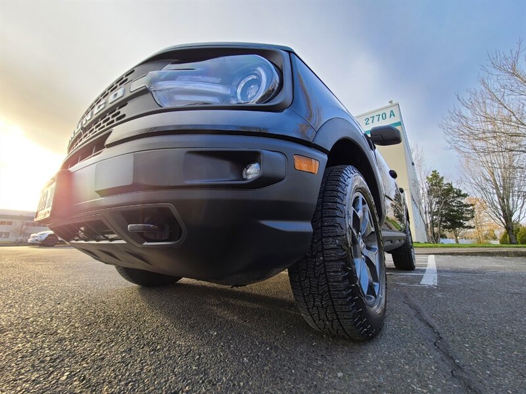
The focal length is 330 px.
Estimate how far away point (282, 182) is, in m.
1.035
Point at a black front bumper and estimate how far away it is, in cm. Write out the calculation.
Pixel: (193, 205)
Endpoints: (55, 203), (313, 205)
Size in the image = √((313 - 55)² + (205 - 203)²) = 258 px
True size ≈ 82.6 cm
Distance = focal length × true size / size in the image = 330 × 82.6 / 258 = 105.7 cm
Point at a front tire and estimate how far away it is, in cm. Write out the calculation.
Pixel: (342, 261)
Endpoints: (341, 336), (344, 165)
Size in the image = √((344 - 341)² + (336 - 165)²) = 171 px
True size ≈ 63.9 cm
Distance = focal length × true size / size in the image = 330 × 63.9 / 171 = 123.3 cm
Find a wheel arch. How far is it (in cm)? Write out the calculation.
Pixel: (352, 153)
Endpoints: (328, 121), (384, 217)
Size in the image = √((384 - 328)² + (217 - 121)²) = 111 px
True size ≈ 57.4 cm
Distance = focal length × true size / size in the image = 330 × 57.4 / 111 = 170.6 cm
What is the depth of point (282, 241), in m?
1.050
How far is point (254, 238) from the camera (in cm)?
101.9
